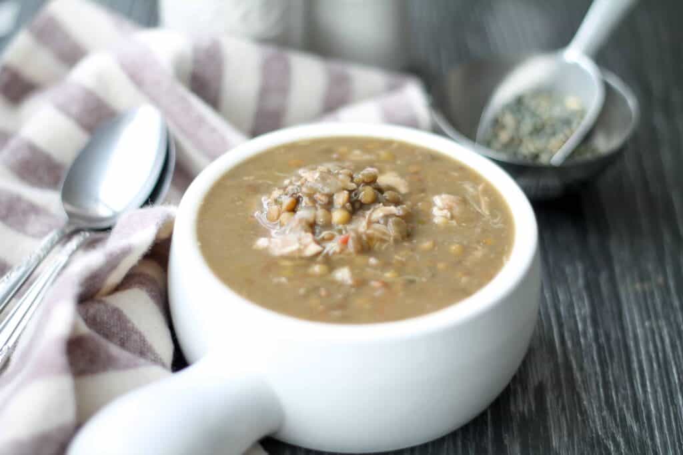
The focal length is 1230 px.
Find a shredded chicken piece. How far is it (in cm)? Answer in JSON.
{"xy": [290, 245], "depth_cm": 40.5}
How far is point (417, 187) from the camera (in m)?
0.438
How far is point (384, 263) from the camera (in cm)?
40.3
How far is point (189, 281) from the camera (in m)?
0.401
